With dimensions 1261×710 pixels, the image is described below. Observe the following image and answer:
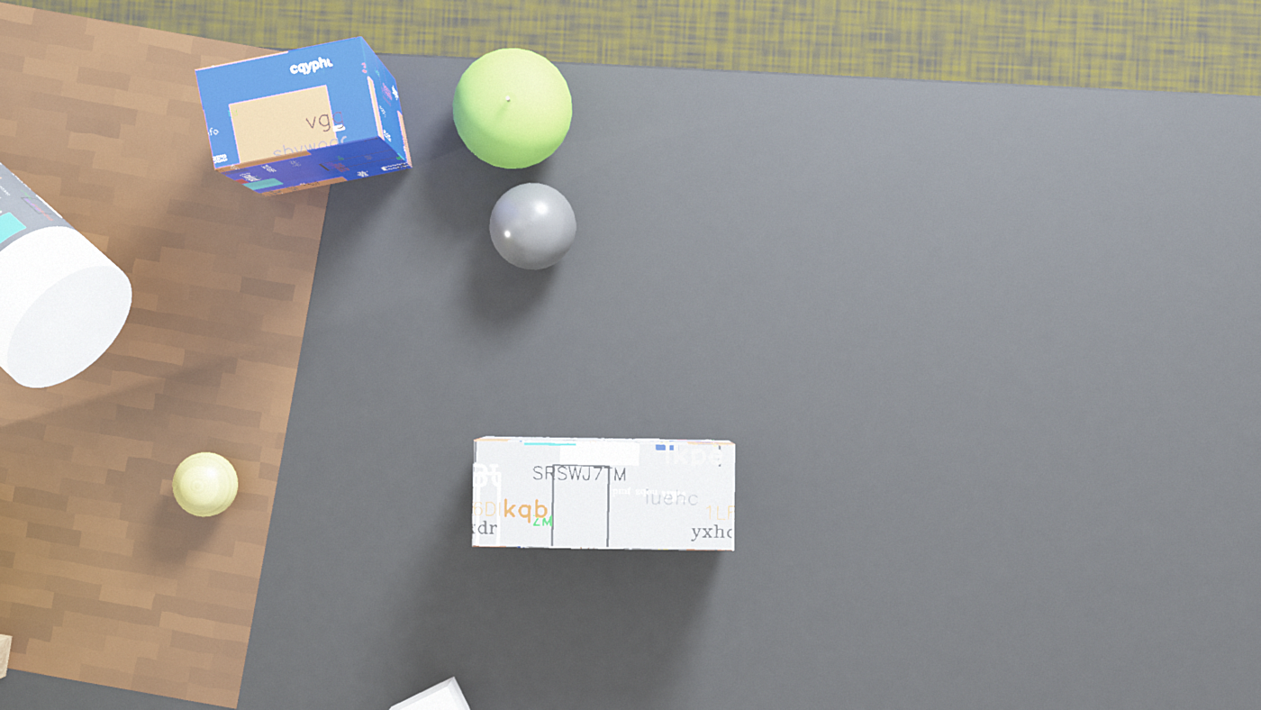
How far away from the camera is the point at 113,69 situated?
1322 millimetres

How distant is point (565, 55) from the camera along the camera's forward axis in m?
2.077

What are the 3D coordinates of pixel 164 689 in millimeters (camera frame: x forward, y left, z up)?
(1313, 317, -228)

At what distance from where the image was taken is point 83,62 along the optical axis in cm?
132.2

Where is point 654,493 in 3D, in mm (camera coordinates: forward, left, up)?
(1218, -15, -87)

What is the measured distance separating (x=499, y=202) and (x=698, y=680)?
350 mm

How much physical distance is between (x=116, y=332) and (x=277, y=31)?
3.171ft

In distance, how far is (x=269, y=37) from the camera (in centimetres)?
207.9

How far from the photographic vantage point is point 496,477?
1.218 meters

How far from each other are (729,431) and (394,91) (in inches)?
12.68

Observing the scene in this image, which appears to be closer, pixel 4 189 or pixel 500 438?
pixel 4 189

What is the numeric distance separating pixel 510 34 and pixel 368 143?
927mm

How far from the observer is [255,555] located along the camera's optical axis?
1314 millimetres

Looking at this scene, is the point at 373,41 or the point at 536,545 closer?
the point at 536,545

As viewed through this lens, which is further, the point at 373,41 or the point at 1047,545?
the point at 373,41

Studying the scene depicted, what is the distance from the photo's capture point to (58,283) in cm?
110.2

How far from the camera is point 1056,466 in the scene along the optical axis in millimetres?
1313

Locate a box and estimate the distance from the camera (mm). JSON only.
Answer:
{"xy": [603, 493], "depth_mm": 1218}
